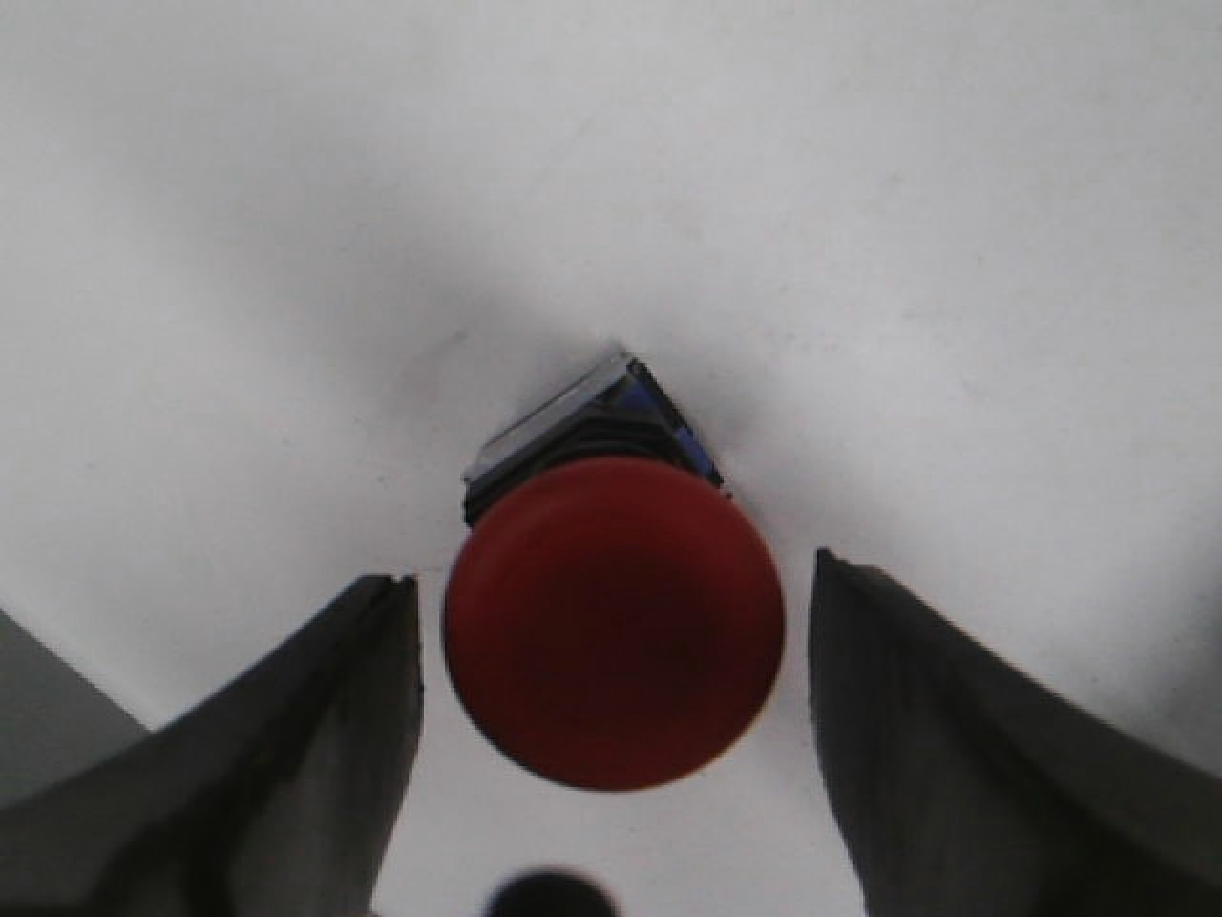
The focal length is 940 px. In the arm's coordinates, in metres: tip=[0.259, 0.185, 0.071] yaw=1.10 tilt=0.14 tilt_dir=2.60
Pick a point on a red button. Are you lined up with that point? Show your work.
Red button: at (613, 639)
Spot straight below the gripper: (608, 687)
Gap right in the picture ≈ -0.001 m
Gap up in the picture ≈ 0.012 m
Picture right, in the arm's axes = (cos(yaw), sin(yaw)) = (cos(1.10), sin(1.10)) = (0.454, 0.891)
Picture up, in the arm's axes = (-sin(yaw), cos(yaw)) = (-0.891, 0.454)
Move = gap right × picture right + gap up × picture up = -0.001 × (0.454, 0.891) + 0.012 × (-0.891, 0.454) = (-0.011, 0.005) m
New position = tip + move = (0.259, 0.185) + (-0.011, 0.005) = (0.248, 0.190) m
Distance to move = √((-0.011)² + 0.005²) = 0.012 m
Lined up (within 0.02 m)? 0.012 < 0.02, so yes
